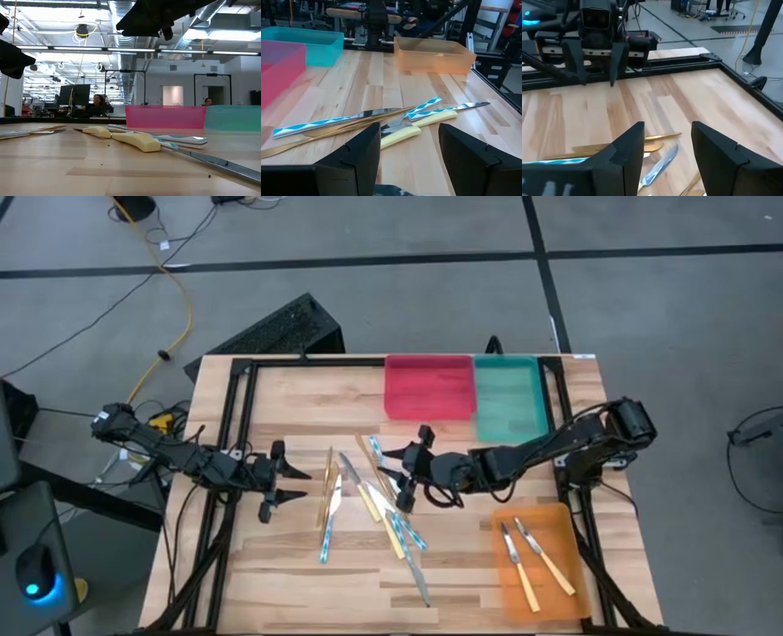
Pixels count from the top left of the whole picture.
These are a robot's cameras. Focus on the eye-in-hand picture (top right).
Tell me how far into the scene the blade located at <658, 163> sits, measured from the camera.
approx. 32.2 cm
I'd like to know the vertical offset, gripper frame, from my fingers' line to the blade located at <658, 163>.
16.8 cm down
